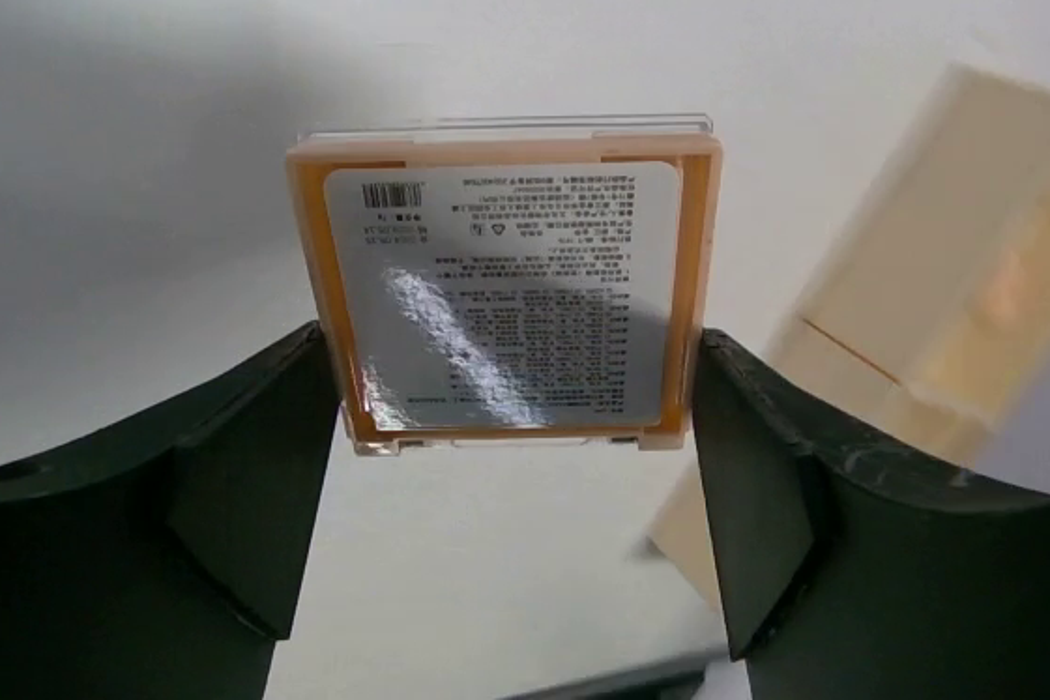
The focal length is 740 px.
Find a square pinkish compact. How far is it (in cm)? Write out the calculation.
Position in the image: (506, 289)
Edge pixels: (314, 289), (705, 281)
Size in pixels = √((705 - 314)² + (289 - 281)²) = 391 px
Real size ≈ 7.1 cm
Depth = focal length · real size / size in pixels = 740 · 7.1 / 391 = 13.4 cm
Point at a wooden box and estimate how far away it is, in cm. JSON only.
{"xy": [970, 289], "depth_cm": 37.3}
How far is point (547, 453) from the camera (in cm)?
35.1
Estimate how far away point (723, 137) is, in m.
0.312
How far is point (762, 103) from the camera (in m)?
0.316
